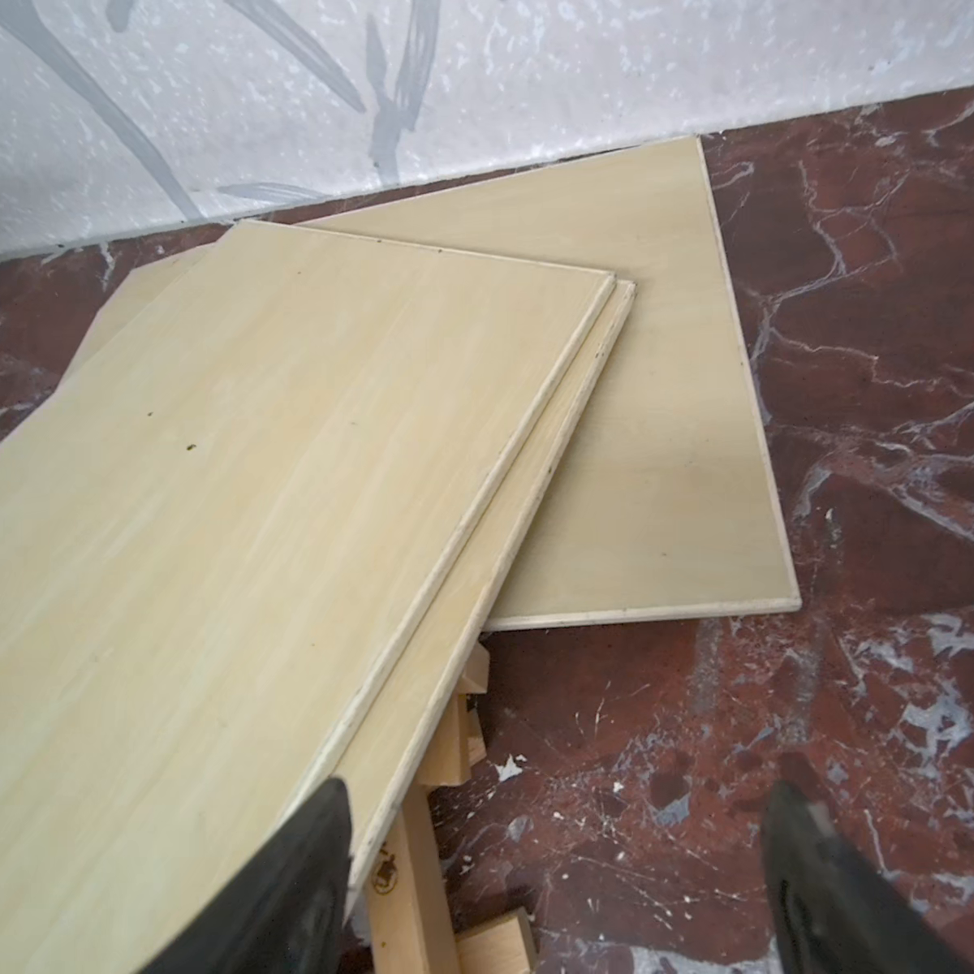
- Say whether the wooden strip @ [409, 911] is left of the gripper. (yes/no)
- Yes.
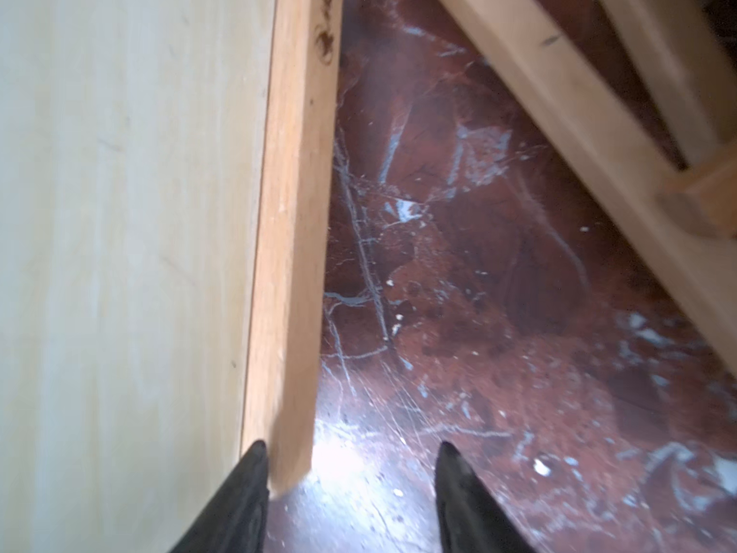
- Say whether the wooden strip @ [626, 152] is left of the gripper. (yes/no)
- No.
